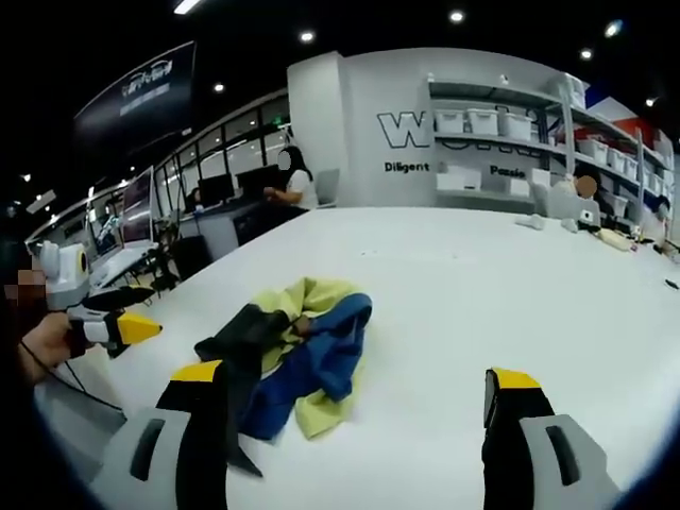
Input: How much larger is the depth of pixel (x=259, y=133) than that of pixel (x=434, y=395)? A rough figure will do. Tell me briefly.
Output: Depth-wise, pixel (x=259, y=133) exceeds pixel (x=434, y=395) by 2.93 m.
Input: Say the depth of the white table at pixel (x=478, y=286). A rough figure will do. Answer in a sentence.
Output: The camera sees the white table at pixel (x=478, y=286) at a depth of 0.38 m.
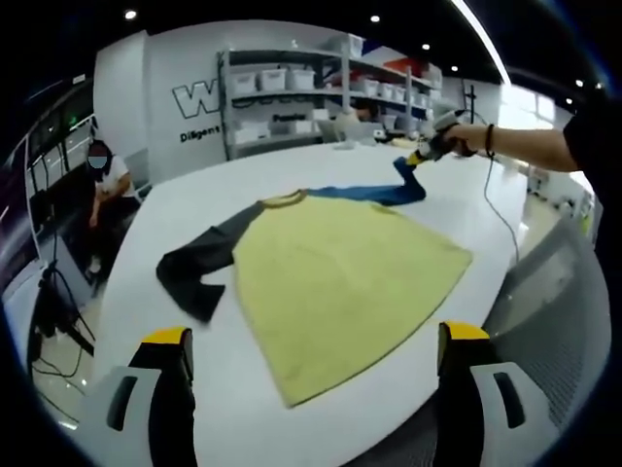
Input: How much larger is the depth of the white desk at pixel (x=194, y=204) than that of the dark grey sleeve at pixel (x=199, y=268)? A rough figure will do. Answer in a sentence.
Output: Depth-wise, the white desk at pixel (x=194, y=204) exceeds the dark grey sleeve at pixel (x=199, y=268) by 0.24 m.
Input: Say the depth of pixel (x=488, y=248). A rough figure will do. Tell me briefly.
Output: The camera sees pixel (x=488, y=248) at a depth of 0.31 m.
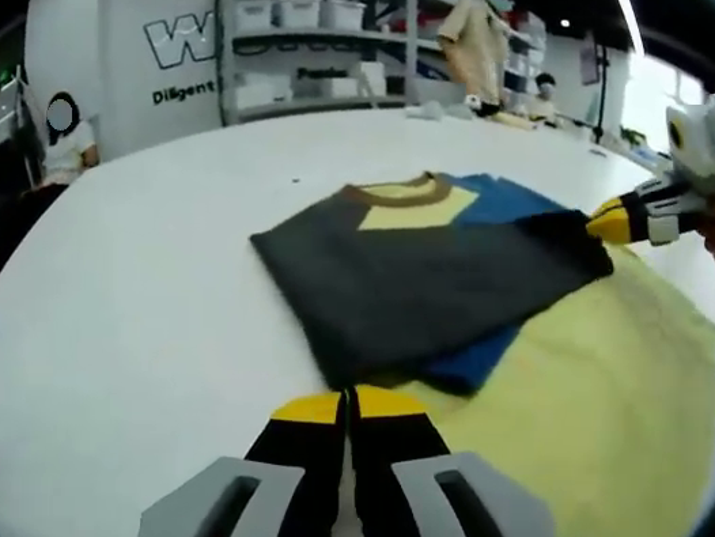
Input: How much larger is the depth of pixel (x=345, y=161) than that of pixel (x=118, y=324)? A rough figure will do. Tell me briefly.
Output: Depth-wise, pixel (x=345, y=161) exceeds pixel (x=118, y=324) by 0.26 m.
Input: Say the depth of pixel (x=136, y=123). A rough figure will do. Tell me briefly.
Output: The camera sees pixel (x=136, y=123) at a depth of 1.56 m.
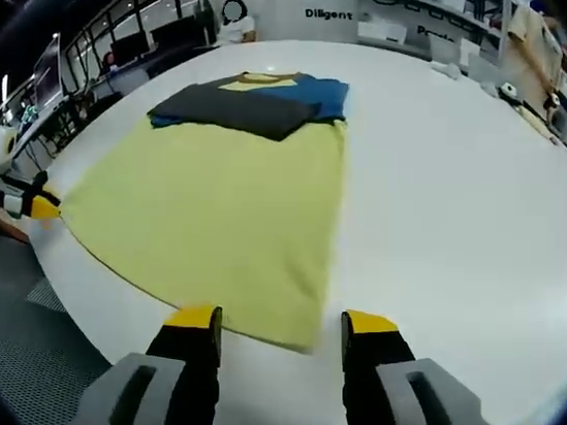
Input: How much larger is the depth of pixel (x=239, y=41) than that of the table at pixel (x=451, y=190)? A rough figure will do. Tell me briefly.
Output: Depth-wise, pixel (x=239, y=41) exceeds the table at pixel (x=451, y=190) by 1.42 m.
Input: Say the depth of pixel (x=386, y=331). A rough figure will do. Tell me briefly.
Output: The camera sees pixel (x=386, y=331) at a depth of 0.08 m.
